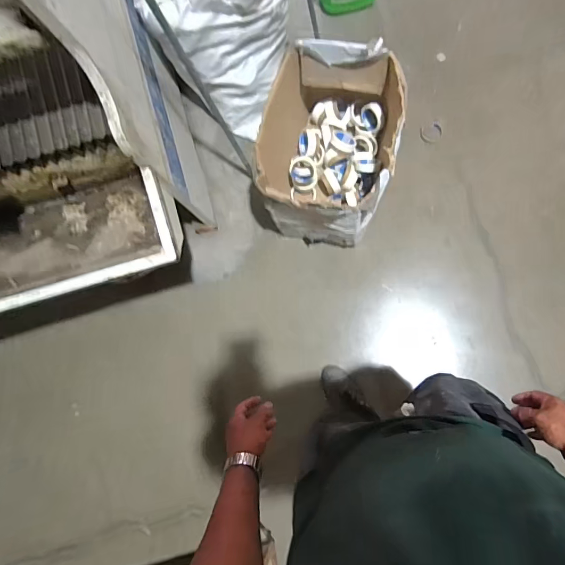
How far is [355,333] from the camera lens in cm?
136.2

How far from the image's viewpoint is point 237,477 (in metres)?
0.528

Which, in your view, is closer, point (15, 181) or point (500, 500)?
point (500, 500)

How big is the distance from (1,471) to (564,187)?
92.44 inches

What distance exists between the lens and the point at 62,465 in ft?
4.986

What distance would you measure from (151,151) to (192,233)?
48.7 cm

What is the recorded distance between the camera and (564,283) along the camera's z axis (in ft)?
4.002

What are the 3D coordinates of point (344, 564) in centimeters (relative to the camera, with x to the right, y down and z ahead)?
(4.5, 19.8, 25.6)

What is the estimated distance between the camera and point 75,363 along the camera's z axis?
1.507 m

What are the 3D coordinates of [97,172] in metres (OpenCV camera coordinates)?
(-0.521, -0.318, 1.242)

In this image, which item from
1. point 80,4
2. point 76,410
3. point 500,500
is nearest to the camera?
point 500,500

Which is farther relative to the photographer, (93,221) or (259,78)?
(259,78)

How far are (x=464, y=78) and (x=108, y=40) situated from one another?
4.000ft

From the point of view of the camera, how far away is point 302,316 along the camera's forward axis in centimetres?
143.6

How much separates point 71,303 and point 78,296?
0.043 metres

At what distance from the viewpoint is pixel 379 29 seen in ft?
5.526

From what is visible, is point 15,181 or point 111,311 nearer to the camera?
point 15,181

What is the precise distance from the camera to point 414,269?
4.427 ft

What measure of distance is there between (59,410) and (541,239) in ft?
6.031

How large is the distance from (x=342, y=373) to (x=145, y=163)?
0.859m

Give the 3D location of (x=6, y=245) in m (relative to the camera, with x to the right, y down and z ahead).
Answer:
(-0.828, -0.110, 1.352)

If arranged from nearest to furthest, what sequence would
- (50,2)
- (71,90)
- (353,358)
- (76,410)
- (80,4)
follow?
(50,2) < (80,4) < (71,90) < (353,358) < (76,410)

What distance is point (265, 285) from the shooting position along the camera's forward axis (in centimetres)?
145.7
